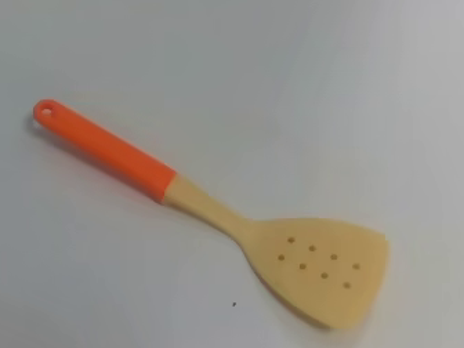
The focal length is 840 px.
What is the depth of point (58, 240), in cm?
38.9
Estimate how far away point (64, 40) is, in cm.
45.8
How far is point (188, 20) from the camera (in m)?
0.466
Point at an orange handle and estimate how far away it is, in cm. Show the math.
Pixel: (58, 119)
Endpoints: (39, 103), (167, 187)
Size in the image = √((167 − 39)² + (187 − 103)²) = 153 px
Real size ≈ 7.6 cm
Depth = focal length × real size ÷ size in the image = 840 × 7.6 ÷ 153 = 41.7 cm
